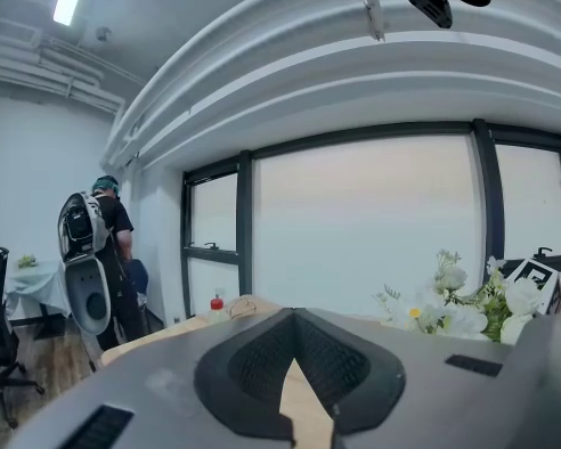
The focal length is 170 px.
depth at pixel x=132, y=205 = 1720 millimeters
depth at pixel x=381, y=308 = 892 millimeters
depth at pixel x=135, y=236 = 1723 millimeters
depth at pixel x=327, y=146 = 1077 millimeters
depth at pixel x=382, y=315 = 887 millimeters
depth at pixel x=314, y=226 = 1113 millimeters
